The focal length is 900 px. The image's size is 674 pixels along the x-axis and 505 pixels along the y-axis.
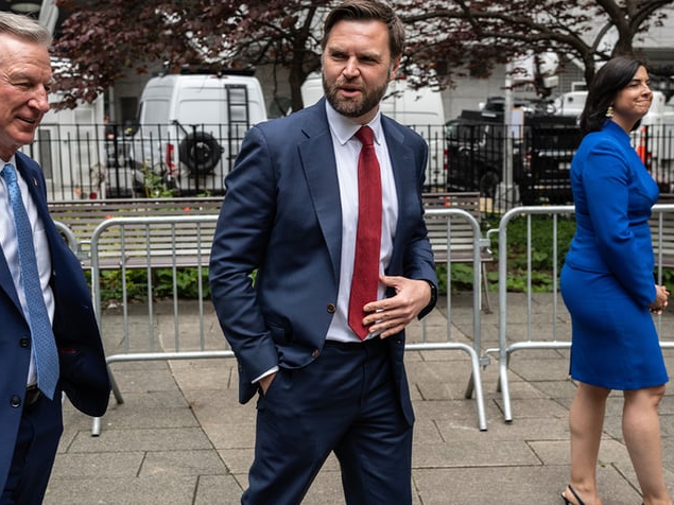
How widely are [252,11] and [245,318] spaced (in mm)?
5854

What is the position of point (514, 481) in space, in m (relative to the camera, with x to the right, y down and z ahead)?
(0.84, 1.09, 4.34)

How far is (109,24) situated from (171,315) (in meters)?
2.83

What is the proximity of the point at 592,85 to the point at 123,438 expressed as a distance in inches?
120

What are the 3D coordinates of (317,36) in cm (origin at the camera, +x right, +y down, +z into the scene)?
(-25, -282, 1174)

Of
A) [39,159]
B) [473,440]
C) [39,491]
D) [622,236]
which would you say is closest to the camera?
[39,491]

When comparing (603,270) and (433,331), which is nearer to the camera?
(603,270)

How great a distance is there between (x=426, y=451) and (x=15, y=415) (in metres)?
2.86

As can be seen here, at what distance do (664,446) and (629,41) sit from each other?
567 centimetres

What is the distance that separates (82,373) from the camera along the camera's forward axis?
2623mm

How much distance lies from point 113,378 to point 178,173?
8.44 metres

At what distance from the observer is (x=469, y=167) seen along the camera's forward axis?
16.7 m

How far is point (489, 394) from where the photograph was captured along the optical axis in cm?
576

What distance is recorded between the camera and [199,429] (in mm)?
5104

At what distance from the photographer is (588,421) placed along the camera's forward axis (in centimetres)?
394

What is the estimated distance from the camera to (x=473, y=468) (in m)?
4.49

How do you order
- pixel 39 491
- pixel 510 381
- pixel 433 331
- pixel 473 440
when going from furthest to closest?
1. pixel 433 331
2. pixel 510 381
3. pixel 473 440
4. pixel 39 491

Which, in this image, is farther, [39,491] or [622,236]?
[622,236]

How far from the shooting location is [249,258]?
270 centimetres

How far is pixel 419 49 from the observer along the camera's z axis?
10301 mm

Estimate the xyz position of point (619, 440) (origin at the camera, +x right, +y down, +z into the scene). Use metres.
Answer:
(1.52, 1.01, 4.92)

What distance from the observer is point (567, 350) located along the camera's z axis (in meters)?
6.93

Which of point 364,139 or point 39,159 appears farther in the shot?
point 39,159
